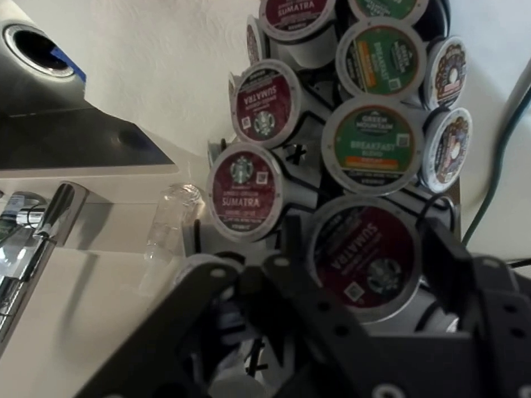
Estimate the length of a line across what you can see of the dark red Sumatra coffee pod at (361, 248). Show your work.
True size ≈ 5.0 cm
Opposite edges: (318, 210), (414, 295)
Size in pixels = √((414 − 318)² + (295 − 210)²) = 128 px
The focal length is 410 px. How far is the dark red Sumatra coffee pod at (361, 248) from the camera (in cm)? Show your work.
Depth = focal length × true size / size in pixels = 410 × 5.0 / 128 = 16.0 cm
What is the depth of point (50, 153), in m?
0.79
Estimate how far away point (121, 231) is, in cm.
79.8
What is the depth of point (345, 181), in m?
0.19
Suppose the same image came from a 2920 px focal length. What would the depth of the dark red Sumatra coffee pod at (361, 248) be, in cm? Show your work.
Depth = focal length × true size / size in pixels = 2920 × 5.0 / 128 = 114.1 cm
